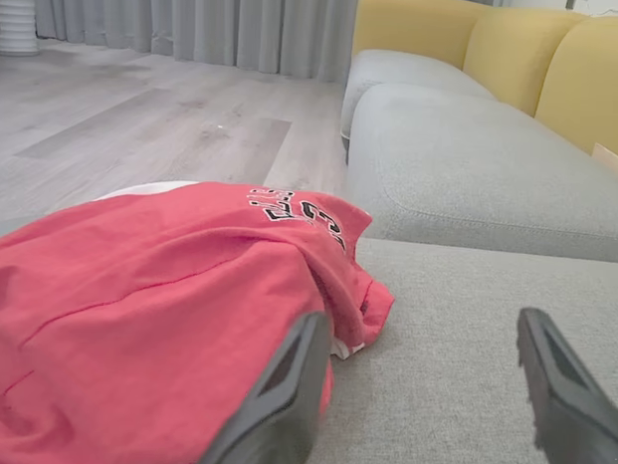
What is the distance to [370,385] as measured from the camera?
0.273 metres

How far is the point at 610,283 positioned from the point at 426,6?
8.500ft

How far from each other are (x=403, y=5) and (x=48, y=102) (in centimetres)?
173.9

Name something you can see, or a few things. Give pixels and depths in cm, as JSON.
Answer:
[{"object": "garment", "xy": [122, 341], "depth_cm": 20.0}]

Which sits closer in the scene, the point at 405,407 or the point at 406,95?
the point at 405,407

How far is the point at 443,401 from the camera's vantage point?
262mm

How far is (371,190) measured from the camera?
0.792m

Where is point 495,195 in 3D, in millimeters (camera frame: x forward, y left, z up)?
(703, -277, 57)

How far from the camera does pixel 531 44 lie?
1649 millimetres

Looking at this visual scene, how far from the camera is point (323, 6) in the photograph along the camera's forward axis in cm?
353.3

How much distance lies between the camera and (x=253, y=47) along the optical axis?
3.667m

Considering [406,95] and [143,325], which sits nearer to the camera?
[143,325]

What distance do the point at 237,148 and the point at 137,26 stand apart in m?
2.193

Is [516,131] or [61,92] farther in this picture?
[61,92]

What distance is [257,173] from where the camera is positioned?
1732mm

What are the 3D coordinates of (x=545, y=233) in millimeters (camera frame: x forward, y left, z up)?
(656, -340, 1)

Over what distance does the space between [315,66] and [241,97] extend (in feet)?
3.565

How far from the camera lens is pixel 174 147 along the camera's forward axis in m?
1.901
